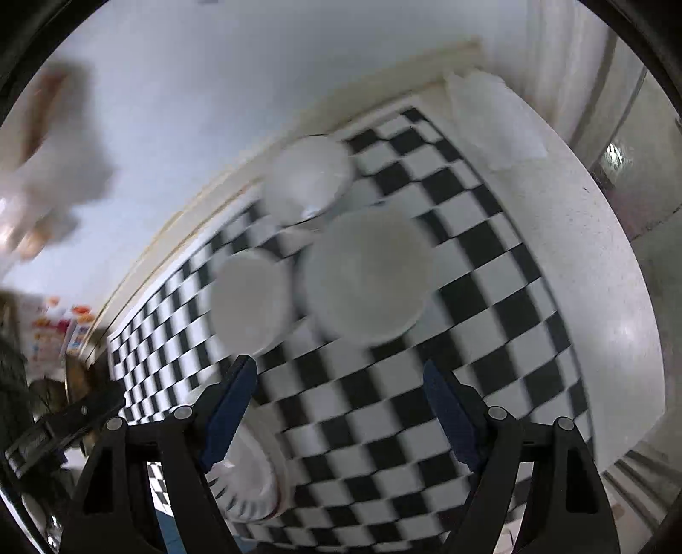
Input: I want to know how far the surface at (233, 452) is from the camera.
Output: I'd say 11.5 inches.
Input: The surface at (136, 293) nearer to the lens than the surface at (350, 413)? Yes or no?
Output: No.
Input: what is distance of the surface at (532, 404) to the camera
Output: I'd estimate 7.5 inches.
